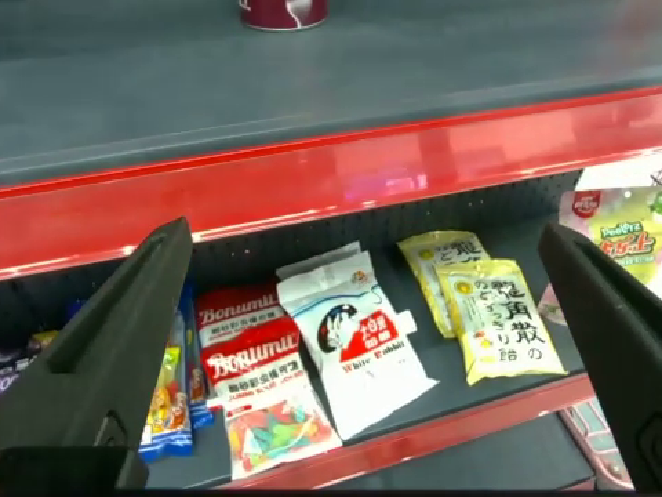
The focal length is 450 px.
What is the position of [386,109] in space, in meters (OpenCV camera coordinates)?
(0.029, -0.071, 0.234)

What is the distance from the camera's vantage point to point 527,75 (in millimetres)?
265

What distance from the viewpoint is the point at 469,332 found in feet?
2.00

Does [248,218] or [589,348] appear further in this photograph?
[248,218]

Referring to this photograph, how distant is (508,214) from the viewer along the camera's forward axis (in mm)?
790

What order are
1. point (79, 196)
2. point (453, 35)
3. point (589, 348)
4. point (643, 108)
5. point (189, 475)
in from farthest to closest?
point (189, 475) → point (453, 35) → point (643, 108) → point (79, 196) → point (589, 348)

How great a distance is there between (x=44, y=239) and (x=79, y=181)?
3.2 centimetres

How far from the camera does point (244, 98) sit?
25.2 centimetres

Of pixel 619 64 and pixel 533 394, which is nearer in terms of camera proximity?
pixel 619 64

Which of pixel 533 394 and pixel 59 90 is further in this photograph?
pixel 533 394

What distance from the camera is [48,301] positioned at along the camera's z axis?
623mm

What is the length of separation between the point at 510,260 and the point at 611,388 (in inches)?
25.36

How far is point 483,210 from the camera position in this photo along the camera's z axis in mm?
771

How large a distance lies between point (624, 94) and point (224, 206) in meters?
0.23

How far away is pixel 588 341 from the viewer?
0.11 meters

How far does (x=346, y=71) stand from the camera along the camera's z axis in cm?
27.6

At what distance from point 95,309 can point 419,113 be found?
0.19m

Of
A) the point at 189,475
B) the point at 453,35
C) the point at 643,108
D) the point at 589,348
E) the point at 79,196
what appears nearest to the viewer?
the point at 589,348

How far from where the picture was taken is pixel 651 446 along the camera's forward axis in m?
0.08

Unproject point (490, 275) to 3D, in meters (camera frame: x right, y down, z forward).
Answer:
(0.241, 0.041, 0.680)

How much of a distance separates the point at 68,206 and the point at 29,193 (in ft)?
0.05

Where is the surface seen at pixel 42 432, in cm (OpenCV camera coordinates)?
(-4.4, 2.8, 6.8)

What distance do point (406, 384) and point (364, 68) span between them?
41.0cm
